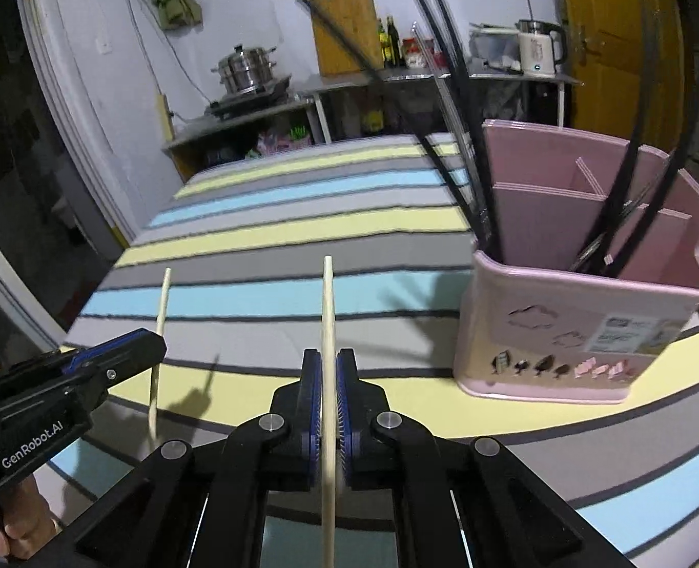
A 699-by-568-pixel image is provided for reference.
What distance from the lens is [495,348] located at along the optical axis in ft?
0.520

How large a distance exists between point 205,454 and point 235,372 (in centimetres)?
18.3

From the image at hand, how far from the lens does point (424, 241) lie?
0.310m

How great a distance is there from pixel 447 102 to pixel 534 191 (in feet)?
0.204

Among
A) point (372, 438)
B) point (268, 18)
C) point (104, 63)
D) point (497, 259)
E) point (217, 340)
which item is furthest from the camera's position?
point (268, 18)

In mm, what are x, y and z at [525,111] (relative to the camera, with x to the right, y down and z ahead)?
(908, -859, 1243)

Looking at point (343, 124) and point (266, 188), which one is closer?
point (266, 188)

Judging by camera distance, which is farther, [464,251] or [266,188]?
[266,188]

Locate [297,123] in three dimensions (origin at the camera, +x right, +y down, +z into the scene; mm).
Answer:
(-204, -666, 1181)

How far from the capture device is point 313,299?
282 mm

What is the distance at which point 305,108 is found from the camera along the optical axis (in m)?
1.109

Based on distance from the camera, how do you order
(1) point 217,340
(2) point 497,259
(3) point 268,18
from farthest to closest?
(3) point 268,18
(1) point 217,340
(2) point 497,259

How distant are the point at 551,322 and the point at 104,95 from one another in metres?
1.479

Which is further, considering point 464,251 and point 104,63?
point 104,63

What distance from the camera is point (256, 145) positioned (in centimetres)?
132.1

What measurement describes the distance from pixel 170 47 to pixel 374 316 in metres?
1.780

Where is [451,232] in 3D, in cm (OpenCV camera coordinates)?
(10.6, -5.3, 31.3)

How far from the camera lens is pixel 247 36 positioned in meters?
1.204

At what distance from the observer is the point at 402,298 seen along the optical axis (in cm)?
26.4

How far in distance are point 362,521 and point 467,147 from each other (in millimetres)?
201

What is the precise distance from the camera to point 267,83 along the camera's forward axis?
1.111m

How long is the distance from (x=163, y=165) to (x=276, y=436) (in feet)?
5.030

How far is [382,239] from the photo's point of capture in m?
0.325
